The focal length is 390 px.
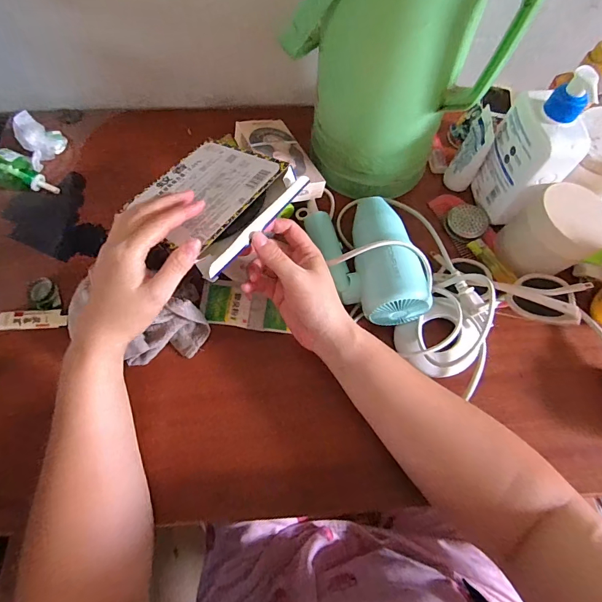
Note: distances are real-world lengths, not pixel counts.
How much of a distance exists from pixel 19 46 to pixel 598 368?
759 millimetres

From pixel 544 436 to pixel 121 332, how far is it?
0.412 m

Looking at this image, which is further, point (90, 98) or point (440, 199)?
point (90, 98)

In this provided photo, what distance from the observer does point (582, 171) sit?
380 mm

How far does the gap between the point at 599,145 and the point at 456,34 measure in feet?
0.644

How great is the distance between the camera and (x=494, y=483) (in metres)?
0.315

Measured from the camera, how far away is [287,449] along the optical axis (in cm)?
43.3

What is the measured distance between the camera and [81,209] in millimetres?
483

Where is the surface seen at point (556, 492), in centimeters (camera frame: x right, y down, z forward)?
(19.2, 14.0, 31.1)

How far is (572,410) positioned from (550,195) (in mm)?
219

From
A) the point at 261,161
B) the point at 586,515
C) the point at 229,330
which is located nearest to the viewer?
the point at 586,515

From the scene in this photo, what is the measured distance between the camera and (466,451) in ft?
1.068

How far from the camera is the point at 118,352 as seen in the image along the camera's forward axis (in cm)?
33.8

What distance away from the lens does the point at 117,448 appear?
13.44 inches

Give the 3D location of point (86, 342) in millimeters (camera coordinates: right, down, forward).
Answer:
(-176, 31, 330)

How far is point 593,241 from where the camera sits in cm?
36.3

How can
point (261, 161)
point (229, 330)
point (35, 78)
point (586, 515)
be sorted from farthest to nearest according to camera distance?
1. point (35, 78)
2. point (229, 330)
3. point (261, 161)
4. point (586, 515)

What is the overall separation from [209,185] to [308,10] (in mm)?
186

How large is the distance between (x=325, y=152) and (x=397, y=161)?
89 mm

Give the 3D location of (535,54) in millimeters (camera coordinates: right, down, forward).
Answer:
(316, -333, 479)

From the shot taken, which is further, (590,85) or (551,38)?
(551,38)

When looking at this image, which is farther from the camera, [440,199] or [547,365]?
[440,199]

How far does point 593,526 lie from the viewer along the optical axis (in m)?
0.290
